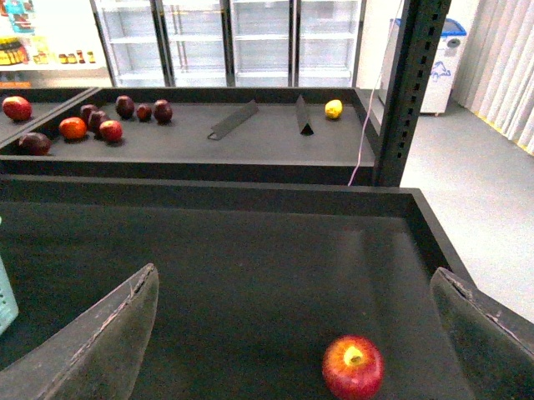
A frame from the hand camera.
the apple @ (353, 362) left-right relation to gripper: Right.
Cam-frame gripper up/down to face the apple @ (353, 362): Down.
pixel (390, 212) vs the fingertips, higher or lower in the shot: Higher.
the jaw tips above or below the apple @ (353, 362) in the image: Above.
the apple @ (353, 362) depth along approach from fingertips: 188 mm.
